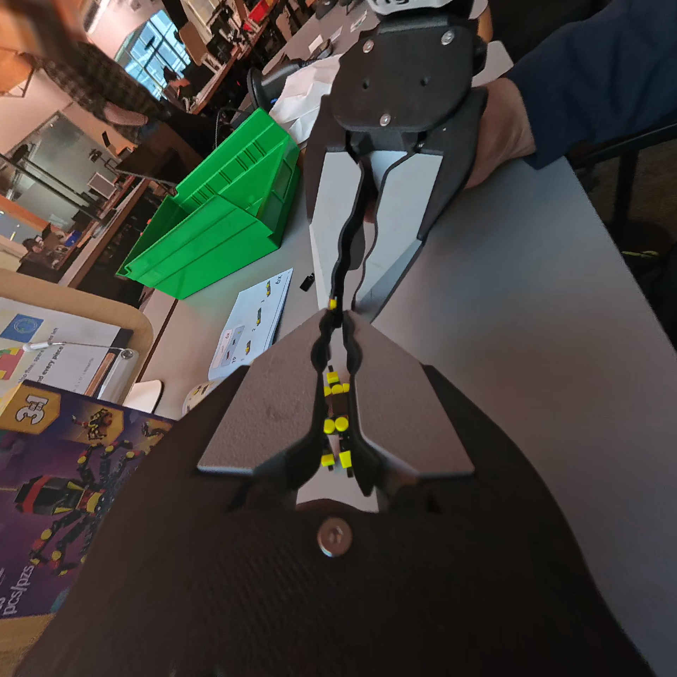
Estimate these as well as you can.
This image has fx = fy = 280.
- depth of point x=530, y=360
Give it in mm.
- 154 mm.
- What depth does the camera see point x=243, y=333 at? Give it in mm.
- 338 mm.
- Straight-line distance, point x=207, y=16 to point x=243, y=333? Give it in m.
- 4.906 m.
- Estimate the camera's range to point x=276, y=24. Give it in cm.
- 465.9 cm.
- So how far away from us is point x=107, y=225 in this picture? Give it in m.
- 1.768 m.
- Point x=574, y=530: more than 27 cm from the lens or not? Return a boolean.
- False
